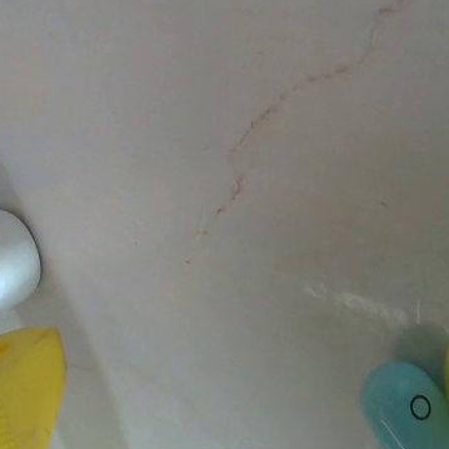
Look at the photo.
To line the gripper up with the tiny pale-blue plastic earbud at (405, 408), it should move 2.7 cm right and 0.5 cm down.
